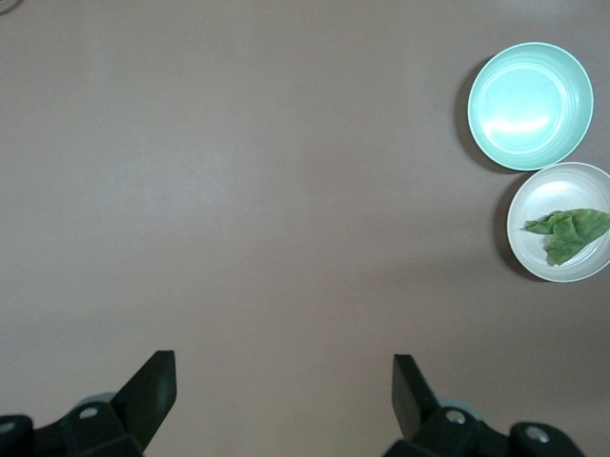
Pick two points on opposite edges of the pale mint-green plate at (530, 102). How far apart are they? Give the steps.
Actual size ≈ 19.9 cm
Edge pixels: (530, 43), (530, 169)
Size in the image = 169 - 43 = 126 px
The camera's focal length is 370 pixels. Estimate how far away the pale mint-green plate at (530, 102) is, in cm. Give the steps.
Depth = focal length · actual size / size in the image = 370 · 19.9 / 126 = 58.4 cm
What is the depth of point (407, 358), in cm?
14.3
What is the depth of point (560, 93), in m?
0.598
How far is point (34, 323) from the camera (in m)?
0.653
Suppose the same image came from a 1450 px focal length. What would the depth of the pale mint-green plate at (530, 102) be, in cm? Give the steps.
Depth = focal length · actual size / size in the image = 1450 · 19.9 / 126 = 229.0 cm
